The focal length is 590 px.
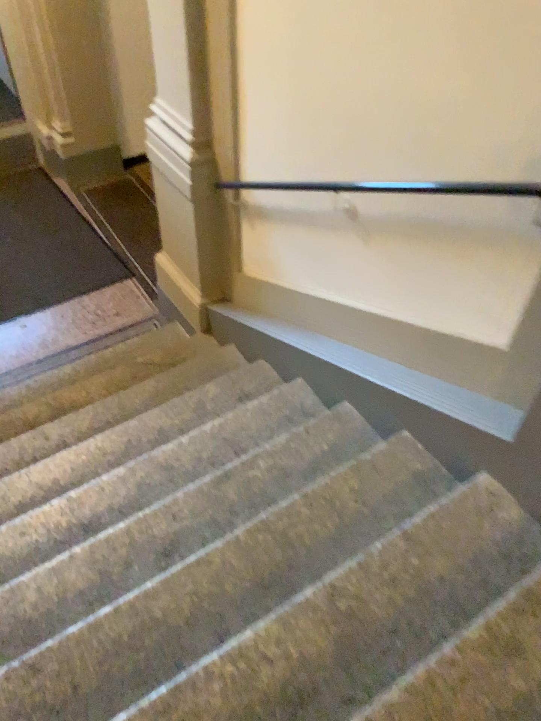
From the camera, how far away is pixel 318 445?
2395 millimetres

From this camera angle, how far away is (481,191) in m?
1.69

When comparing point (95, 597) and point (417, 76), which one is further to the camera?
point (95, 597)

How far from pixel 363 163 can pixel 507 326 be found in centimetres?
76

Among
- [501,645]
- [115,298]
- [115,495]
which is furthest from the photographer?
[115,298]

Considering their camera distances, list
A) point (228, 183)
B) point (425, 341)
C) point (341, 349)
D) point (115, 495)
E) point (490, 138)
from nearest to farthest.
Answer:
point (490, 138)
point (425, 341)
point (115, 495)
point (341, 349)
point (228, 183)

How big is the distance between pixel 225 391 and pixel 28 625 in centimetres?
140

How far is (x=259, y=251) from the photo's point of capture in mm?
3062

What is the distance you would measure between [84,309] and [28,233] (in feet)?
3.72

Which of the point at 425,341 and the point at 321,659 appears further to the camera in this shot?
the point at 425,341

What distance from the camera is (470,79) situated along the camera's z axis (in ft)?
5.20

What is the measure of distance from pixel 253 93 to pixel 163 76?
0.68 metres

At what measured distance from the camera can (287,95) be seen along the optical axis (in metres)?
2.32

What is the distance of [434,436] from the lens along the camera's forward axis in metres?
2.09

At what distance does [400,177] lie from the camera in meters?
1.96

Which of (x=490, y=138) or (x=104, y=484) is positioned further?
(x=104, y=484)

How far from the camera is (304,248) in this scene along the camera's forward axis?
269 centimetres

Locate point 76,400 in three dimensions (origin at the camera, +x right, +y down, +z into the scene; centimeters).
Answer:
(-107, 26, 328)

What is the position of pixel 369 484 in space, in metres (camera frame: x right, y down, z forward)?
(0.34, 0.45, 2.04)

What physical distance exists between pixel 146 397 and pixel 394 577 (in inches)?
71.2

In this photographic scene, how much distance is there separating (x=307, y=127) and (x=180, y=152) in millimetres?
1060

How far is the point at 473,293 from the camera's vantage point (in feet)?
6.18

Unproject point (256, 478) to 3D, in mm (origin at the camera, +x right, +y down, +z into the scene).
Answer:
(-49, 477, 2246)
